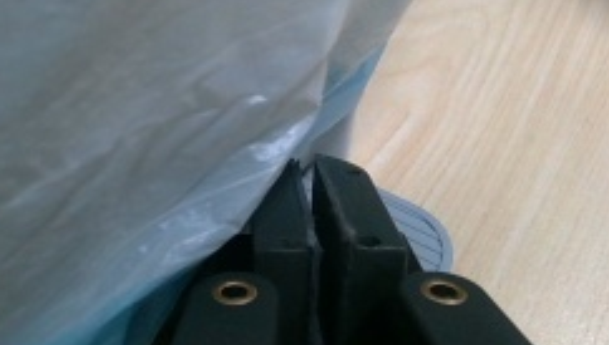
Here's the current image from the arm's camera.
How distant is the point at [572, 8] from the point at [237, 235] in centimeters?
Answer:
It comes to 19.3 cm.
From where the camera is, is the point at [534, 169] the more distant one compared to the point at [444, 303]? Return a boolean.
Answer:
true
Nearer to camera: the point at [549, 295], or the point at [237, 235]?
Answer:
The point at [237, 235] is the nearer one.
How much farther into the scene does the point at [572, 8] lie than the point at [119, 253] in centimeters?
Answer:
The gap is 14.5 cm.
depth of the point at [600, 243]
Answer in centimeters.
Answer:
Approximately 14.7 cm.
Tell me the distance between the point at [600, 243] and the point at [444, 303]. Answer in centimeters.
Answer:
About 10.4 cm.
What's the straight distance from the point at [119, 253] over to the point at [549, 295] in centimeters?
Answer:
~10.6 cm
